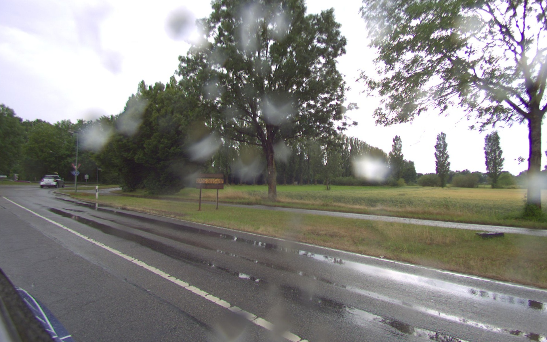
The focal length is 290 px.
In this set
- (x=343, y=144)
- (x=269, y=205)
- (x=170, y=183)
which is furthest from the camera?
(x=170, y=183)

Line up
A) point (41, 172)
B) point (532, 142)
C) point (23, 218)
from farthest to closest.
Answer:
1. point (41, 172)
2. point (532, 142)
3. point (23, 218)

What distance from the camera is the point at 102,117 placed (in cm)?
3169

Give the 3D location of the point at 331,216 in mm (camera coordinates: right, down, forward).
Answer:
(2441, 1845, 12054)

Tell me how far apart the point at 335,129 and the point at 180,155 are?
14.2 meters

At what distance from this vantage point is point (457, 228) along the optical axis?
9.34 metres

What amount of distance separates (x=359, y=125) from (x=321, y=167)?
36.1 m

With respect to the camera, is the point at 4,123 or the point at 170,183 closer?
the point at 170,183

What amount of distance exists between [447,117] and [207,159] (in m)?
20.7

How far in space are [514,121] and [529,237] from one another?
1175 cm

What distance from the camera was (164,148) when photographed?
2428cm

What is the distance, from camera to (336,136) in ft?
61.3

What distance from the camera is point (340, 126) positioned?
19086 millimetres

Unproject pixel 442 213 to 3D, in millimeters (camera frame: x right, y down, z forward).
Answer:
(7855, 1912, 13422)

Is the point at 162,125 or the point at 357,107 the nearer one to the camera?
the point at 357,107

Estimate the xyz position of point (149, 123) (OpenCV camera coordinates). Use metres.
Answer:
(-11.33, -4.20, 25.97)

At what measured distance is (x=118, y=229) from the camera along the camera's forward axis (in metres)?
26.0

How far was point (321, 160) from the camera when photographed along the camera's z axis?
5570 cm

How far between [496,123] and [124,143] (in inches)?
1067

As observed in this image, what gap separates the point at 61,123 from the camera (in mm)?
65113

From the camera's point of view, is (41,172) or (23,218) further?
(41,172)

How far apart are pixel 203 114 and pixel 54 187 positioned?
25.9 meters

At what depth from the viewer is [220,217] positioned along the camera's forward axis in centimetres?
1145
